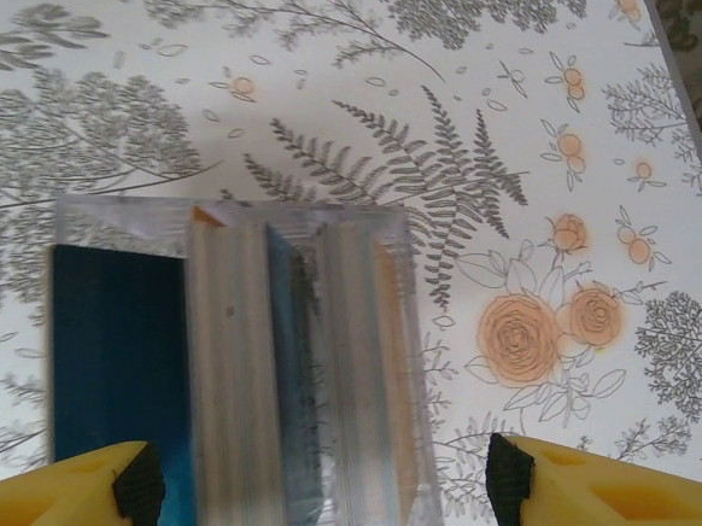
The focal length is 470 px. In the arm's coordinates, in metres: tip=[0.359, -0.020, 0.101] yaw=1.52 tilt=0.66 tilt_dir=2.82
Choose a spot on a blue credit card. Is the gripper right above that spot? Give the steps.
Blue credit card: pixel (103, 378)
Going straight down, the gripper lands at: (276, 420)
Gap right in the picture ≈ -0.047 m
Gap up in the picture ≈ 0.017 m
Picture right, in the arm's axes = (cos(yaw), sin(yaw)) = (cos(1.52), sin(1.52)) = (0.051, 0.999)
Picture up, in the arm's axes = (-sin(yaw), cos(yaw)) = (-0.999, 0.051)
Move = gap right * picture right + gap up * picture up = -0.047 * (0.051, 0.999) + 0.017 * (-0.999, 0.051) = (-0.019, -0.046) m
Goal = tip + move = (0.359, -0.020) + (-0.019, -0.046) = (0.340, -0.066) m
Distance to move = sqrt((-0.019)^2 + (-0.046)^2) = 0.050 m
Lined up (within 0.02 m)? 0.050 >= 0.02, so no
